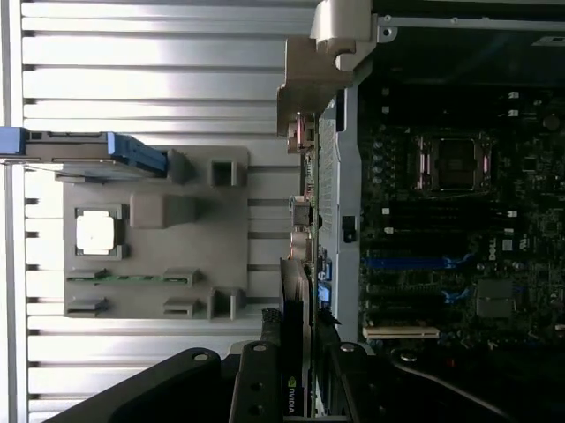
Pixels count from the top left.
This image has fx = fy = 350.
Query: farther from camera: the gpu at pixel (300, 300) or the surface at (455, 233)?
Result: the surface at (455, 233)
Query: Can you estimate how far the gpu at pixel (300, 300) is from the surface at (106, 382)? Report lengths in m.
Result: around 0.400 metres
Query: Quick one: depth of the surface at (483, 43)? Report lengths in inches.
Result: around 11.4 inches
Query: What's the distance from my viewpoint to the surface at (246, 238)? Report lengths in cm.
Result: around 41.8 centimetres
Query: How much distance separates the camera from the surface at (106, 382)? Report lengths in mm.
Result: around 423 millimetres
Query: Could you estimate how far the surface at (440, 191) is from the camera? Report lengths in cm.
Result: around 40.2 centimetres
